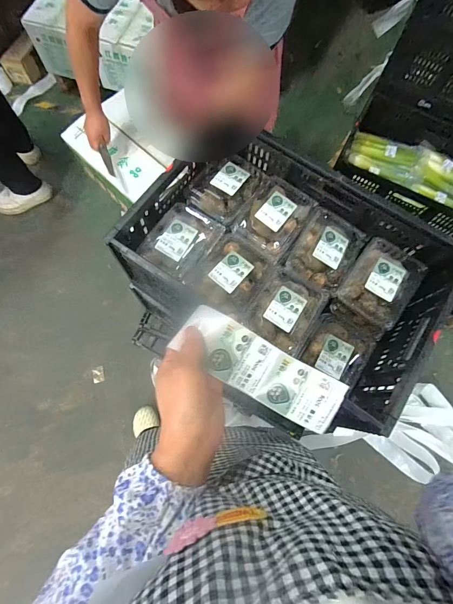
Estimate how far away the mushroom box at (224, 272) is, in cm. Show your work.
Edges: (242, 237), (198, 304)
Real size ≈ 16.7 cm
Size in the image = sqrt((242 - 198)^2 + (304 - 237)^2) = 80 px
Focal length ≈ 330 px
Depth = focal length * real size / size in the image = 330 * 16.7 / 80 = 68.9 cm
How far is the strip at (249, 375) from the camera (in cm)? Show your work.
Edges: (183, 325), (336, 413)
Real size ≈ 19.2 cm
Size in the image = sqrt((336 - 183)^2 + (413 - 325)^2) = 177 px
Depth = focal length * real size / size in the image = 330 * 19.2 / 177 = 35.8 cm
